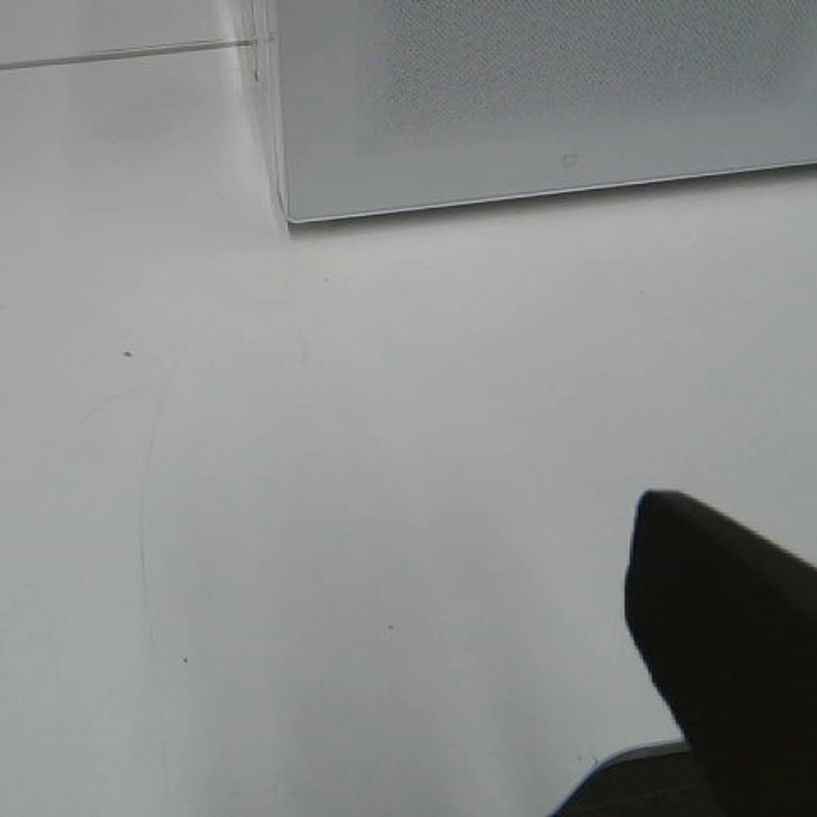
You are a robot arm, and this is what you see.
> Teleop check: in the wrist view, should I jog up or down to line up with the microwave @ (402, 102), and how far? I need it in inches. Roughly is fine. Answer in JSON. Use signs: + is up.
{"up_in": 2}
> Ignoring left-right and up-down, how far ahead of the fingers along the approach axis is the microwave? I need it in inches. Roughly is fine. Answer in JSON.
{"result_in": 15}
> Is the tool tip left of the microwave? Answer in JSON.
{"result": true}
